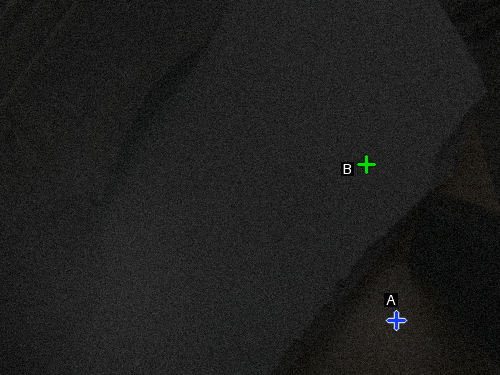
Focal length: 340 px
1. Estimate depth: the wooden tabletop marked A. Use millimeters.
Maybe 92 mm.
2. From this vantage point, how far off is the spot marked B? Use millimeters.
It's roughly 105 mm from the lens.
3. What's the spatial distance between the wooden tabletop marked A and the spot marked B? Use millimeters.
That's roughly 44 mm.
